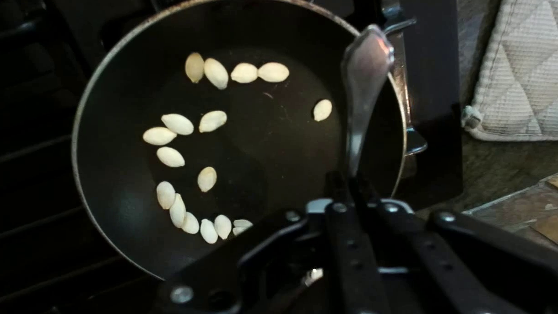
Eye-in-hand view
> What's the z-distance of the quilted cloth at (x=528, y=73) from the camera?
~32 centimetres
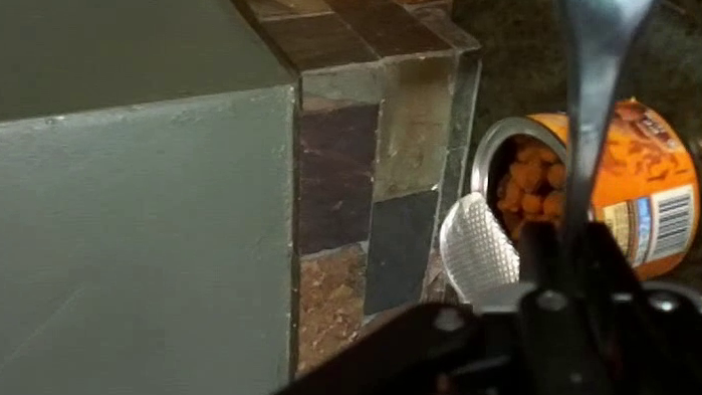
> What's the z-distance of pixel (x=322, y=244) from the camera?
~46 centimetres
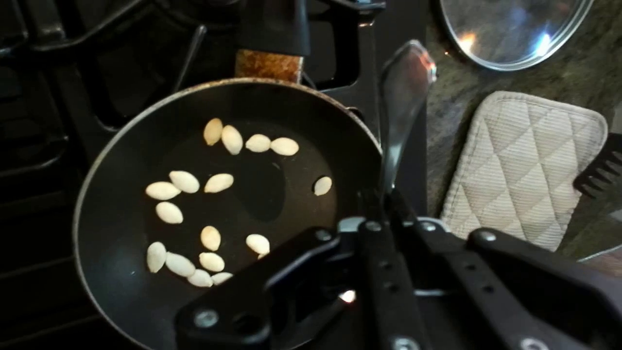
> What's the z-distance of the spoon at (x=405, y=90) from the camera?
~14 centimetres
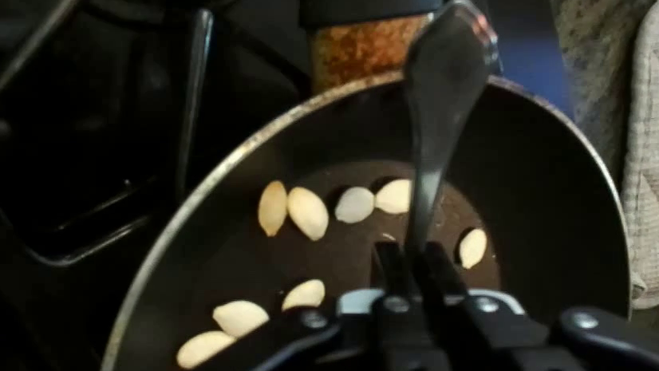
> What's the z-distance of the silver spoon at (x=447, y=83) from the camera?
~14 centimetres
